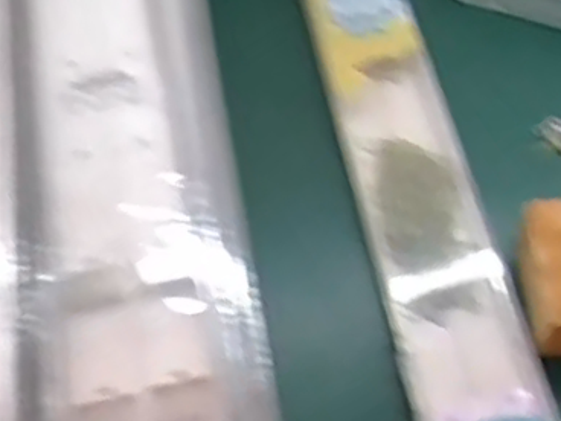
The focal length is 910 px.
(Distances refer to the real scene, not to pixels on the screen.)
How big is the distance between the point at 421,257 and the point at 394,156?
0.07 m

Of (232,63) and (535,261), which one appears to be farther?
(232,63)

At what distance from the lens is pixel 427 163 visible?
0.47 meters

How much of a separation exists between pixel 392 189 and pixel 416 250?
0.135 ft

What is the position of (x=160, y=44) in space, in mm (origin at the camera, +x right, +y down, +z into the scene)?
(-51, -72, 397)

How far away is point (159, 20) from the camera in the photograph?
408 millimetres

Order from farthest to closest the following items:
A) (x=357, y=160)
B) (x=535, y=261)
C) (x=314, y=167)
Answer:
1. (x=314, y=167)
2. (x=357, y=160)
3. (x=535, y=261)

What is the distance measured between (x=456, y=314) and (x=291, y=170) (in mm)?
152

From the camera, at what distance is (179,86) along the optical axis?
39.0cm

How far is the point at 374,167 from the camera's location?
0.48m

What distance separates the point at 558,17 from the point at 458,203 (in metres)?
0.17

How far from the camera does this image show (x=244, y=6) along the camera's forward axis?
580 mm

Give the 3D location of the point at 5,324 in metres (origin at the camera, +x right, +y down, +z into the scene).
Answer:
(-0.085, 0.035, 0.293)

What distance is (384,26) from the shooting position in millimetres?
521

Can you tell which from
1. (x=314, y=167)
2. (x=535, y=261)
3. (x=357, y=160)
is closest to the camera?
(x=535, y=261)

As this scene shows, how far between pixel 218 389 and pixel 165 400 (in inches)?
0.69

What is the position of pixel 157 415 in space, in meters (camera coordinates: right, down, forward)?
(-0.039, 0.066, 0.300)

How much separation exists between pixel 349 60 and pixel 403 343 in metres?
0.17

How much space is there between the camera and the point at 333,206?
51.7cm

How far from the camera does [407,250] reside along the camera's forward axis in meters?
0.45

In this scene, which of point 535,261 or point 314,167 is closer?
point 535,261

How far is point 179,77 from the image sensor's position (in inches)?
15.53
